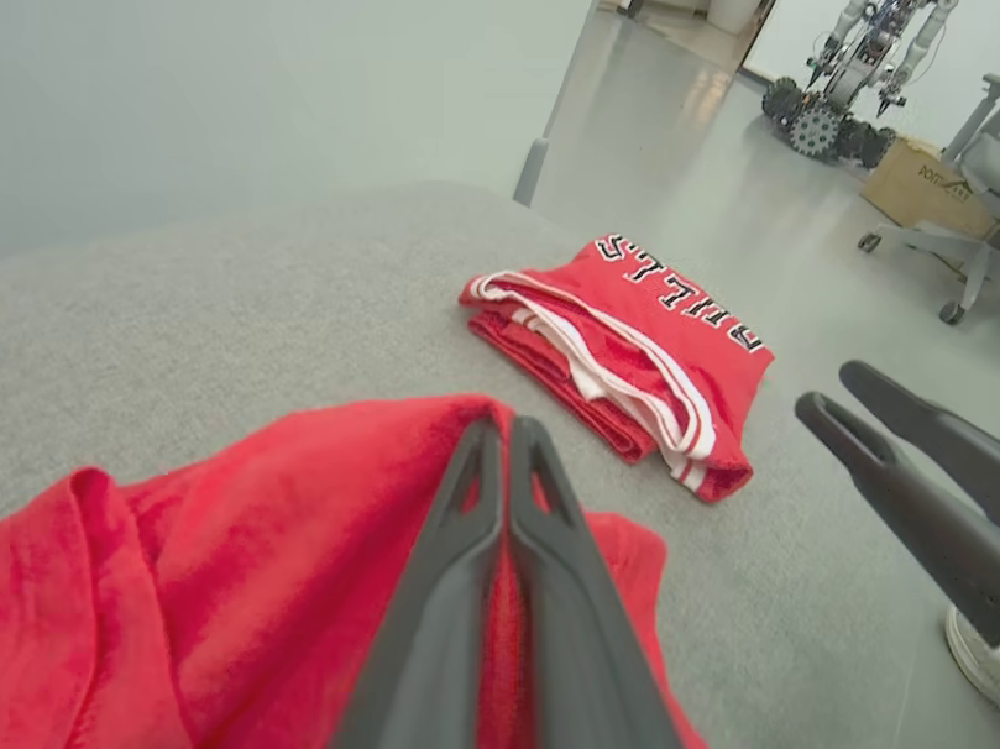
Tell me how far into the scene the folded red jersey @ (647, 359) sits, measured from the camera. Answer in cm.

approx. 36.1 cm

